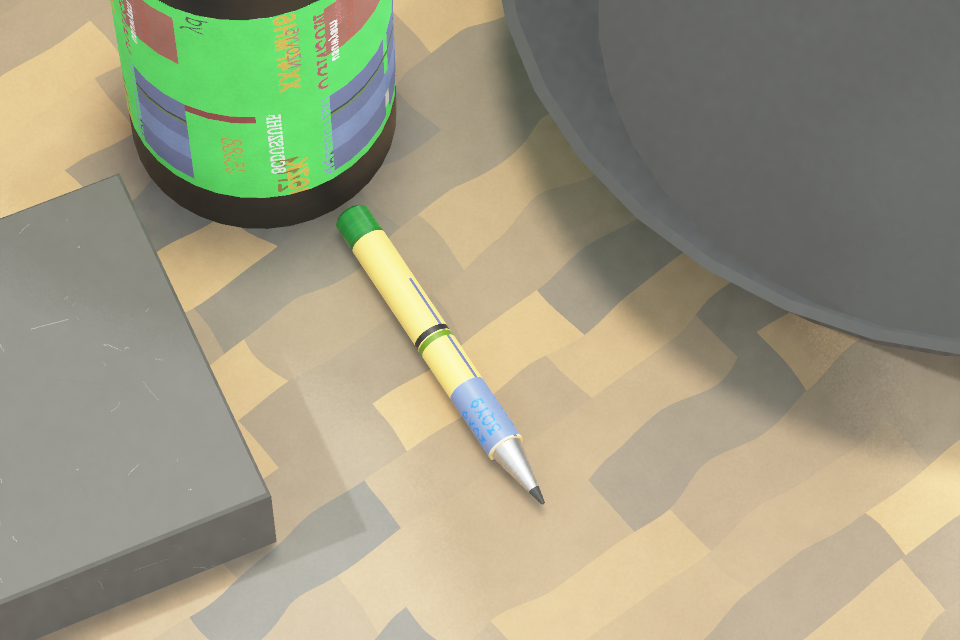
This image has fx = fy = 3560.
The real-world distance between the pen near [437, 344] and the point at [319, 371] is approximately three centimetres.
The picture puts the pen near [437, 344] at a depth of eighty-five centimetres.
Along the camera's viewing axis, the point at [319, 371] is eighty-six centimetres out.
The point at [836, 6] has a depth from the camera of ninety centimetres.
